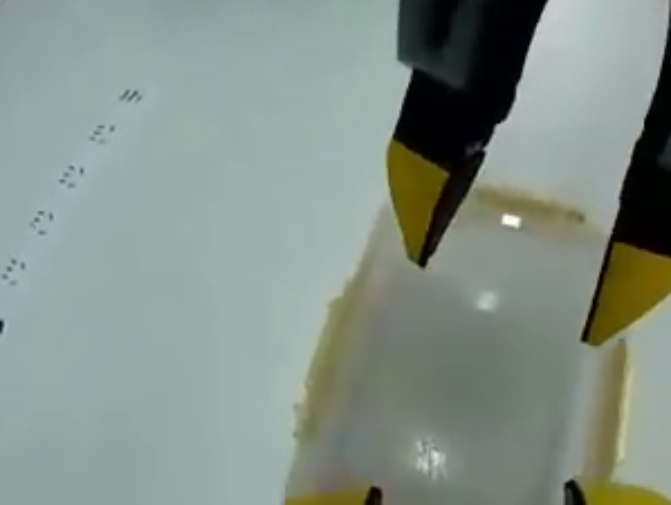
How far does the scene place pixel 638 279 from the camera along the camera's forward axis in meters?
0.103

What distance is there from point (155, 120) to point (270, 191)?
13.1 cm

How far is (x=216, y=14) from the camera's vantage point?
0.413 m

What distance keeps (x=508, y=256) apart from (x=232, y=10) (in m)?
0.351

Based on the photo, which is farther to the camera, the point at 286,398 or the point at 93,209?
the point at 93,209

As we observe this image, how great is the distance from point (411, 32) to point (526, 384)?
18.2cm

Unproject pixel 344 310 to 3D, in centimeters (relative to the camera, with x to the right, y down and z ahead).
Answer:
(0.4, 3.0, 25.0)

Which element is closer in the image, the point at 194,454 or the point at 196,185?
the point at 194,454

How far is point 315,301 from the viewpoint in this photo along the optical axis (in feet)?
0.844

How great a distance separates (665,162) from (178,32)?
439 mm

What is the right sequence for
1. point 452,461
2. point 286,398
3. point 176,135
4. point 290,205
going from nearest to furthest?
point 452,461, point 286,398, point 290,205, point 176,135

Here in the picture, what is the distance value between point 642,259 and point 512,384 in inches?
5.48

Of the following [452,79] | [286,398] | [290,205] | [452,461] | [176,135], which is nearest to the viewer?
[452,79]

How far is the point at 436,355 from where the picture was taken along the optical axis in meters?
0.234

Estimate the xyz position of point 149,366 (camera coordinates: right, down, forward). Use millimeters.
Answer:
(-109, 61, 250)

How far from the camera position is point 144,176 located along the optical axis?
319 mm

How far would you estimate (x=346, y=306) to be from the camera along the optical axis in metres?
0.250

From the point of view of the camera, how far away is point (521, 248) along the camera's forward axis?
10.15 inches

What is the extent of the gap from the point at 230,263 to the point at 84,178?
15.8 centimetres

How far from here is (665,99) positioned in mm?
80

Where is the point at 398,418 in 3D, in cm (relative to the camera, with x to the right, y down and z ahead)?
(2.8, 8.1, 22.1)

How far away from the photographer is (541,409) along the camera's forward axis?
21.3 cm

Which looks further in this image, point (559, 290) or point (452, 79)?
point (559, 290)
